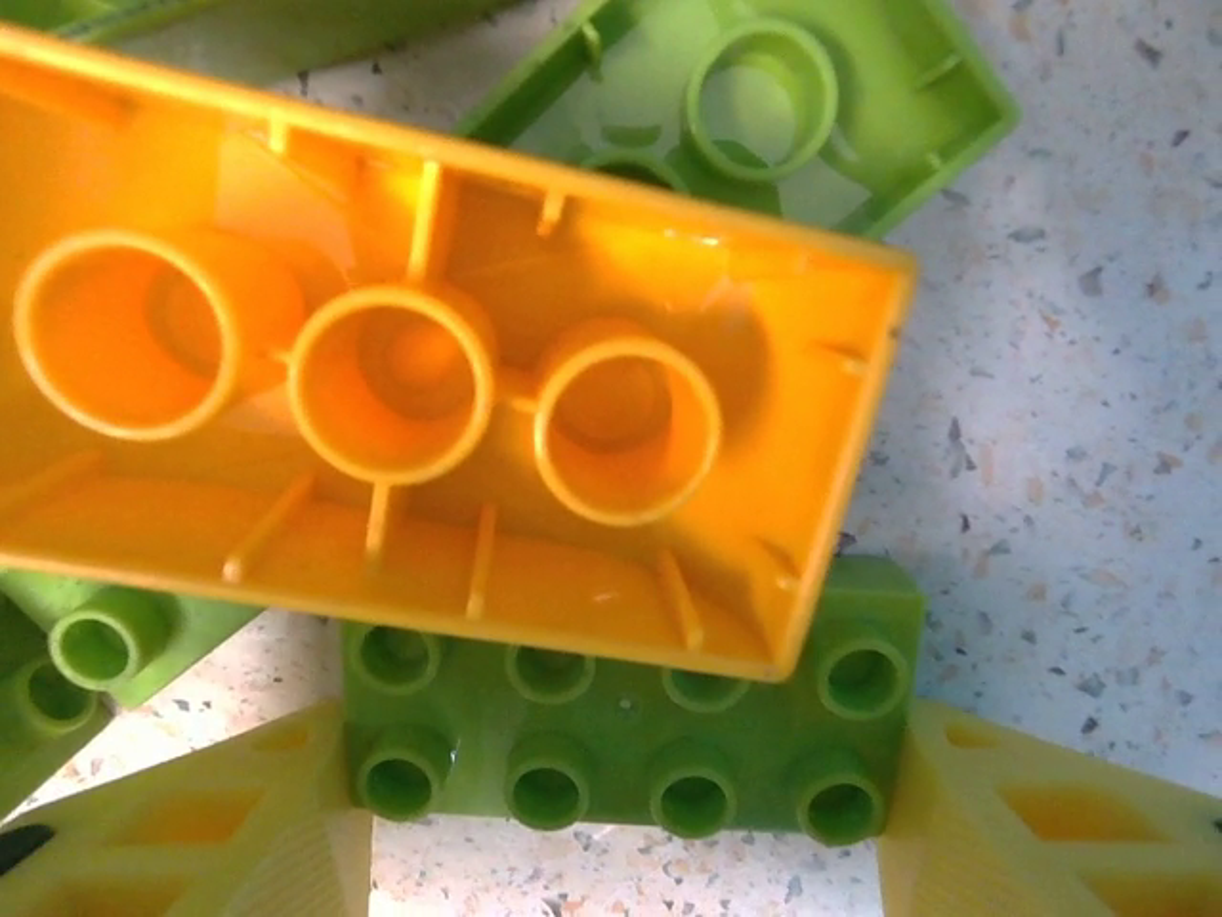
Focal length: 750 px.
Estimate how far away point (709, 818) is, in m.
0.080
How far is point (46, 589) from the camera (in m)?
0.078
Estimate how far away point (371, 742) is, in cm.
7.9
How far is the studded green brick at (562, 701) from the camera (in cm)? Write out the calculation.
True span ≈ 6.0 cm
Endpoints: (344, 701), (909, 701)
Span in the image = 909 - 344 = 565 px
Depth = focal length × true span / span in the image = 750 × 6.0 / 565 = 8.0 cm
